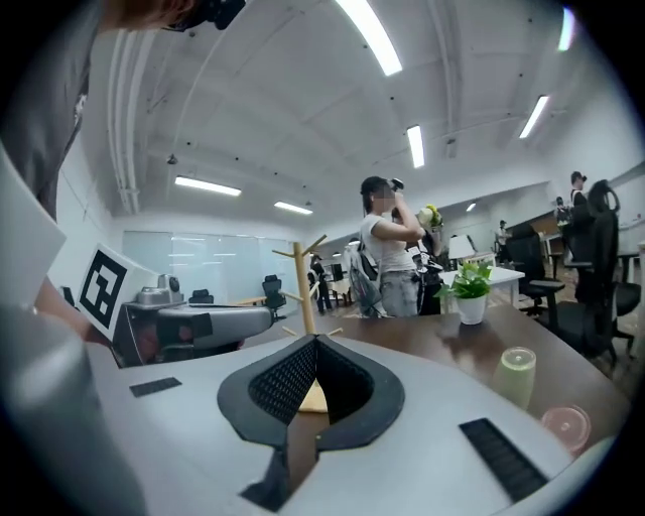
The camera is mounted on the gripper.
Q: How far off is the surface at [318, 123] from whoever took this picture?
A: 2.24 m
Q: Distance of the surface at [402, 270] from the lens?
A: 0.77 m
Q: Could you tell me how far apart the surface at [296, 308] and the surface at [314, 117] really are?
A: 4.82 m
Q: So is the surface at [190, 250] further from the camera than 5 m, would you say?
A: no
Q: What's the camera depth reading for the surface at [296, 308]?
A: 4.62 m
Q: From the camera, how far is the surface at [314, 117]?
A: 2.09 m
Q: Say the depth of the surface at [225, 145].
A: 2.26 m
Q: i need the depth for the surface at [270, 135]
A: 2.33 m
